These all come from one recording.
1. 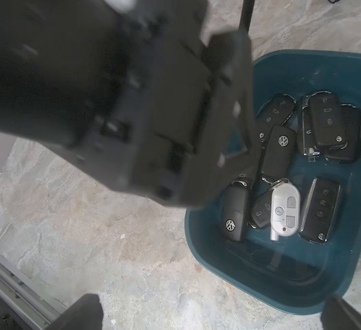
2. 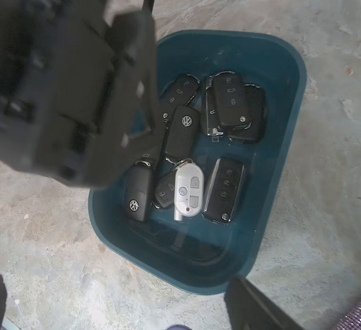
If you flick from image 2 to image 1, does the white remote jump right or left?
right

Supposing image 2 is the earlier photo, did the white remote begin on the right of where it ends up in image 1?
no

